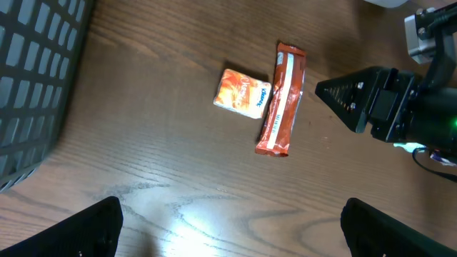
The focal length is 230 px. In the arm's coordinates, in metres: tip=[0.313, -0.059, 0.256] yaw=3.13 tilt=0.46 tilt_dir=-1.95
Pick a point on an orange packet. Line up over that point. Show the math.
Orange packet: at (273, 143)
Spot straight below the gripper: (199, 145)
Gap right in the picture ≈ 0.109 m
Gap up in the picture ≈ 0.004 m
Picture right, in the arm's axes = (cos(yaw), sin(yaw)) = (cos(3.13), sin(3.13)) = (-1.000, 0.012)
Picture up, in the arm's axes = (-sin(yaw), cos(yaw)) = (-0.012, -1.000)
Move = gap right × picture right + gap up × picture up = 0.109 × (-1.000, 0.012) + 0.004 × (-0.012, -1.000) = (-0.109, -0.003) m
Target = tip + move = (0.313, -0.059) + (-0.109, -0.003) = (0.204, -0.062) m
Length of the move = √((-0.109)² + (-0.003)²) = 0.109 m
Already lined up (within 0.02 m)? 0.109 ≥ 0.02, so no
